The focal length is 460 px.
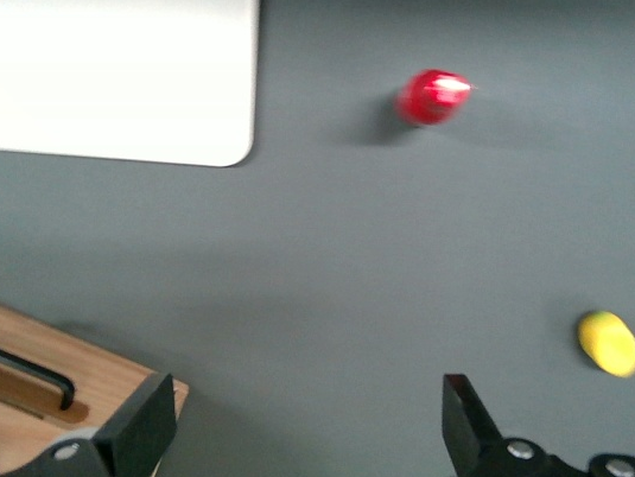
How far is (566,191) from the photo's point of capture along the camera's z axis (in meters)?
0.557

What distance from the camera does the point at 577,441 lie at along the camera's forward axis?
2.063 feet

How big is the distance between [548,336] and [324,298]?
11.90 inches

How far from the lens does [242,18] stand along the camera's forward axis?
53.6 cm

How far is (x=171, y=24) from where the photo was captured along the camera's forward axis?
54.4 centimetres

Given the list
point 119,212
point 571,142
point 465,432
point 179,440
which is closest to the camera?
point 465,432

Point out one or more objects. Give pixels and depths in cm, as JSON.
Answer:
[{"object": "cabinet", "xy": [18, 396], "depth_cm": 50.4}]

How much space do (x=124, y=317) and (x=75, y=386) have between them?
0.106 metres

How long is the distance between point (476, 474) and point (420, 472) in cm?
64.4

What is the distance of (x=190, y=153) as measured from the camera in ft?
1.889

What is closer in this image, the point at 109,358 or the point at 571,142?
the point at 571,142

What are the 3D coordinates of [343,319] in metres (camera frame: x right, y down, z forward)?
(0.035, 0.108, 0.612)

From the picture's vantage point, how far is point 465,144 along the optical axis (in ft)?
1.814

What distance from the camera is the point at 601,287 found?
580 mm

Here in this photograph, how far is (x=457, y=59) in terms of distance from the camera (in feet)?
1.747

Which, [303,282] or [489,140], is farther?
[303,282]

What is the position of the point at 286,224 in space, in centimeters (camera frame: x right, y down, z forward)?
(-3.9, -1.8, 58.9)

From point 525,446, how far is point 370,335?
1.728 feet
